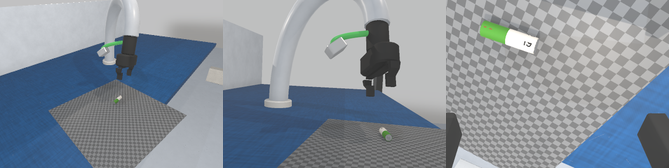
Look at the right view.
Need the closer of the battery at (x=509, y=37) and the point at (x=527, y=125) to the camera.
the battery at (x=509, y=37)
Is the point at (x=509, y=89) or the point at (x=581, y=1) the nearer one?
the point at (x=581, y=1)
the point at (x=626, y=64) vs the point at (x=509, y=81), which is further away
the point at (x=509, y=81)
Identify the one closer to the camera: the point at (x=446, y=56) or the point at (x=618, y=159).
the point at (x=446, y=56)
